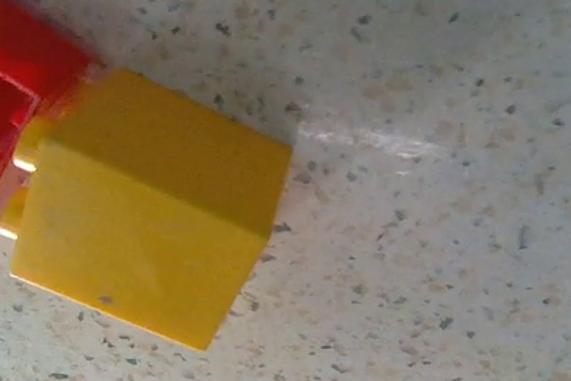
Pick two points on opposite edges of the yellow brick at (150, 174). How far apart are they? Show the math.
Real size ≈ 4.4 cm
Endpoints: (96, 308), (183, 95)
Apparent size = √((183 − 96)² + (308 − 95)²) = 230 px
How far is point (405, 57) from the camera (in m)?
0.107
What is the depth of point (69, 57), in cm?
10.4
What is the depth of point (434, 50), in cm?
10.6
